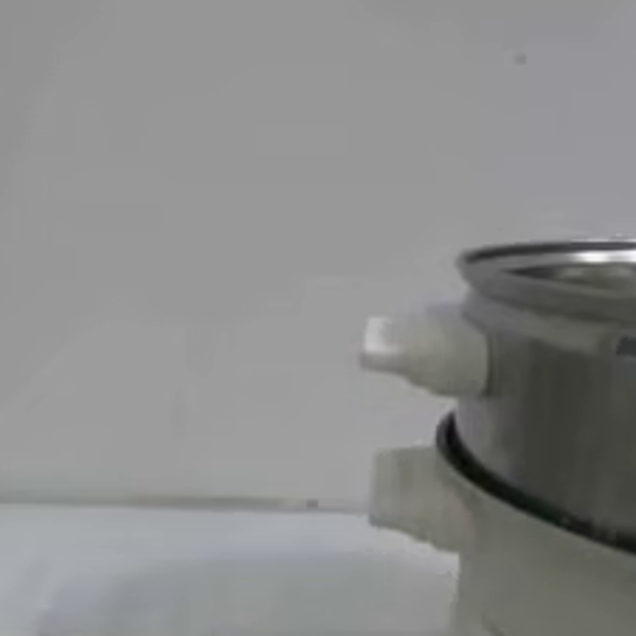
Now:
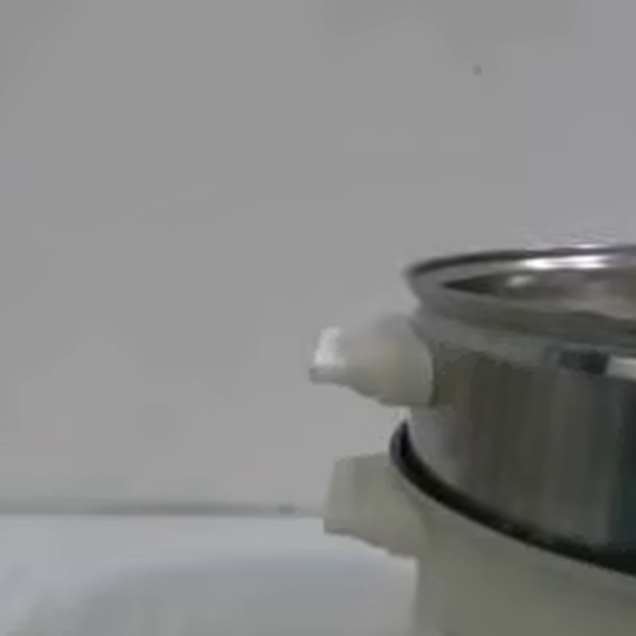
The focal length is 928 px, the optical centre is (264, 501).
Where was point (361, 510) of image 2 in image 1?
[406, 503]
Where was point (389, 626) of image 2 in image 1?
[420, 624]
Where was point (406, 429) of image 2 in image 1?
[453, 420]
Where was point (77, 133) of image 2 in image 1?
[110, 119]
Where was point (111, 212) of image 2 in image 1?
[142, 199]
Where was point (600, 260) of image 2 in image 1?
out of view
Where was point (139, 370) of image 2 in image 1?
[166, 360]
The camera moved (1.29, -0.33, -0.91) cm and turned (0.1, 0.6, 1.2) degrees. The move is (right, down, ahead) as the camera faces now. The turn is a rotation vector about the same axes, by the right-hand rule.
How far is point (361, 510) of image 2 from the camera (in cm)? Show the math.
Same point in image 1: (406, 503)
Lens distortion: small
Without the rotation = (406, 503) rotated by (-0.1, -0.6, -1.2) degrees = (396, 502)
Shift in x = 396 - 361 = 35 px
Pixels from centre = 396 - 264 = 132 px
Depth = (focal length × move right - pixels from centre × move ahead) / shift = (928 × 1.29 - 132 × (-0.91)) / 35 = (1197.12 - (-120.12)) / 35 = 1317.24 / 35 = 37.6 cm
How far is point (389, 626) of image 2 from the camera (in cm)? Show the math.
Same point in image 1: (420, 624)
Lens distortion: small
Without the rotation = (420, 624) rotated by (-0.1, -0.6, -1.2) degrees = (413, 622)
Shift in x = 413 - 389 = 24 px
Pixels from centre = 413 - 264 = 149 px
Depth = (focal length × move right - pixels from centre × move ahead) / shift = (928 × 1.29 - 149 × (-0.91)) / 24 = (1197.12 - (-135.59)) / 24 = 1332.71 / 24 = 55.5 cm
